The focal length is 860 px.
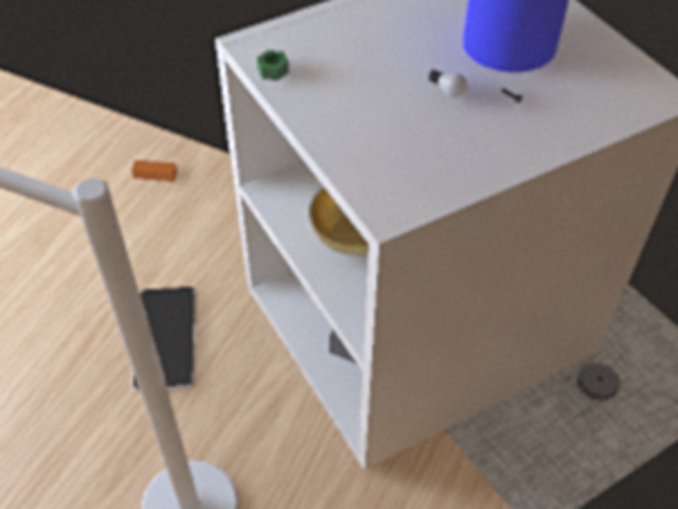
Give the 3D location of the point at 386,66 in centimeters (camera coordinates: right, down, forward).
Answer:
(4.2, -16.8, 78.3)

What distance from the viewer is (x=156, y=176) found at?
1213mm

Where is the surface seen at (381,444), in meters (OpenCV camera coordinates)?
(0.045, 0.202, 0.902)

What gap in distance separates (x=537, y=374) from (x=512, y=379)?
4.3cm

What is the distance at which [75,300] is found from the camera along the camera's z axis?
3.534 ft

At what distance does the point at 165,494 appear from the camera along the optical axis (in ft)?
2.92

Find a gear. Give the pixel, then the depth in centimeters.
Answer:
(598, 381), 98.6 centimeters

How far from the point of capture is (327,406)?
0.96m

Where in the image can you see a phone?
[172,334]

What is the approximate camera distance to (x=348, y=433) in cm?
94.0

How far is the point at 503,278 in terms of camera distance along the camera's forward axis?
2.563 ft

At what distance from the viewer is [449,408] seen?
3.036 ft

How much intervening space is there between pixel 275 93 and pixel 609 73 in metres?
0.29

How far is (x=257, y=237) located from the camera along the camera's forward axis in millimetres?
1014
